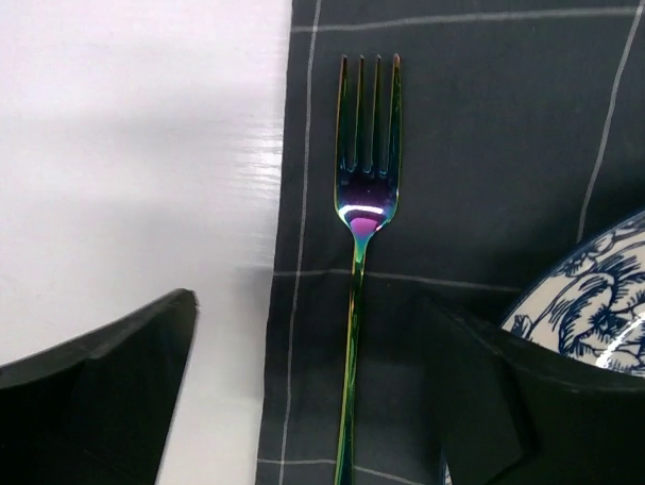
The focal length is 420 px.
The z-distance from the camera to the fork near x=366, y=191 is 14 cm.
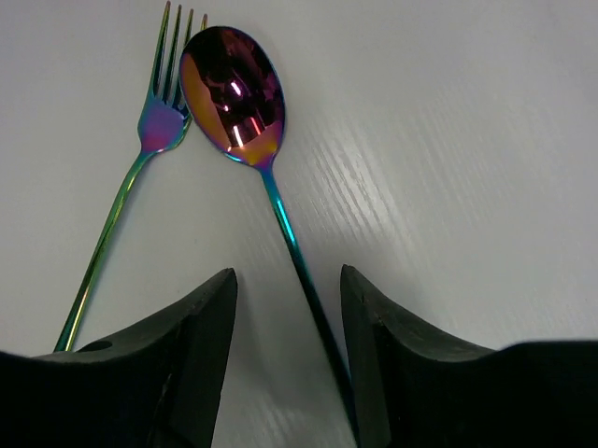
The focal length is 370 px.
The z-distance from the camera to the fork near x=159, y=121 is 16 cm.
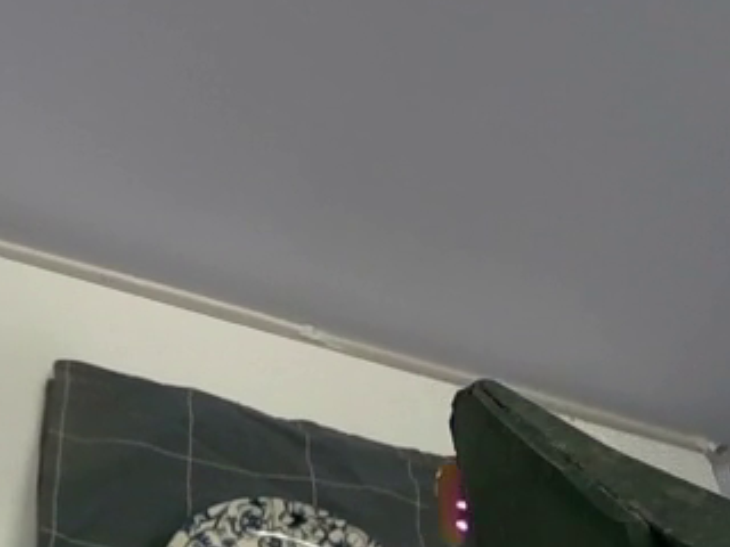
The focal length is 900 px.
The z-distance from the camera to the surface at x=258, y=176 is 76 cm.
